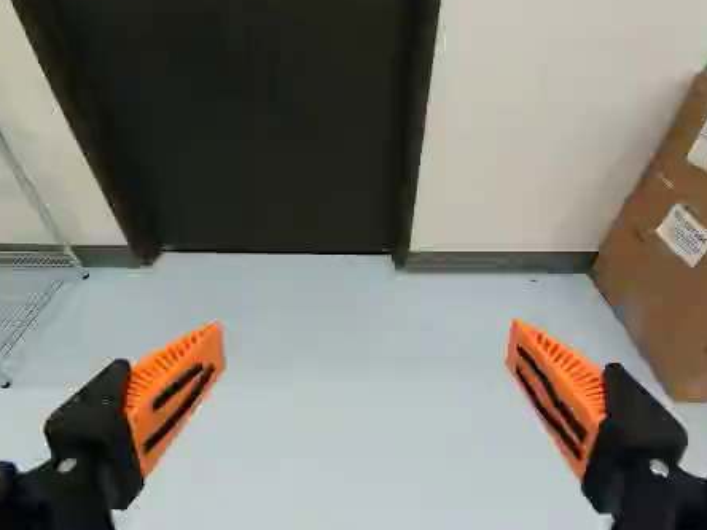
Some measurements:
> What depth would a depth sensor at the camera report for the spot at (597, 172)?
42.1 inches.
> Distance of the spot at (410, 368) from the lens?
40.8 inches.
> How far back from the lens is the spot at (187, 155)?
45.3 inches.
> What distance is the spot at (629, 226) from the camera at?
43.3 inches.
> Could you estimate how far the spot at (623, 253) is from the camera?
44.3 inches.
> Please give distance of the spot at (187, 53) from the spot at (623, 253).
53.4 inches.
> depth from camera for the spot at (574, 155)
40.9 inches.
